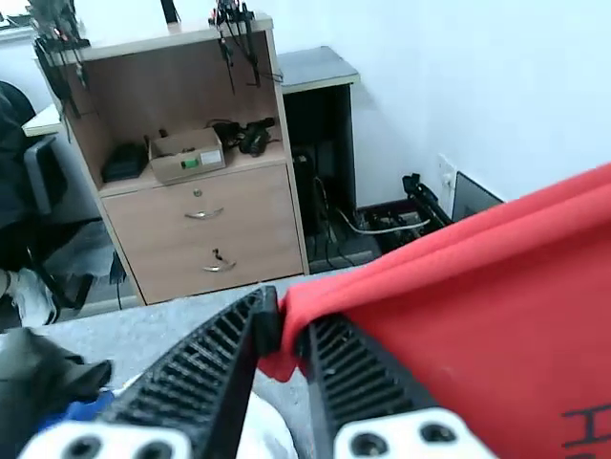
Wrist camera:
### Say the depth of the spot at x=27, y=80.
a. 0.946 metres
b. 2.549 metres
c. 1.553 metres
c

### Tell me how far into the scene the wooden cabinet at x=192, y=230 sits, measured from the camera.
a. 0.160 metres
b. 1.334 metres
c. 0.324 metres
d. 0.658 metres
b

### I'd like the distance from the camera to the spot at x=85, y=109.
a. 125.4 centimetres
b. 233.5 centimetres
a

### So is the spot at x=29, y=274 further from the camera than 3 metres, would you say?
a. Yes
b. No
b

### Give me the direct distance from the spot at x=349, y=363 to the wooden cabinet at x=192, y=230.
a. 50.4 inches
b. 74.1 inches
a

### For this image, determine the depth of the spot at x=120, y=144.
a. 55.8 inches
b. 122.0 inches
a

